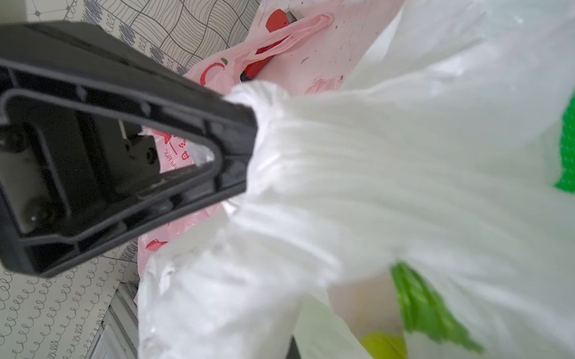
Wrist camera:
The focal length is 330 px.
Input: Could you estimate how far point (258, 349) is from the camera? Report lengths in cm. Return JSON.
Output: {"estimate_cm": 7.1}
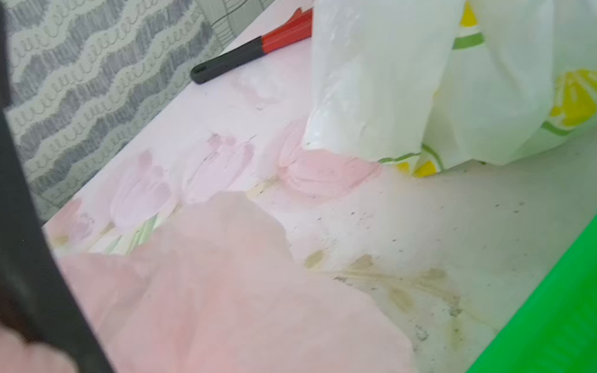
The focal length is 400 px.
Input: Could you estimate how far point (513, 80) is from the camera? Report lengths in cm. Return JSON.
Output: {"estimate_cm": 27.1}
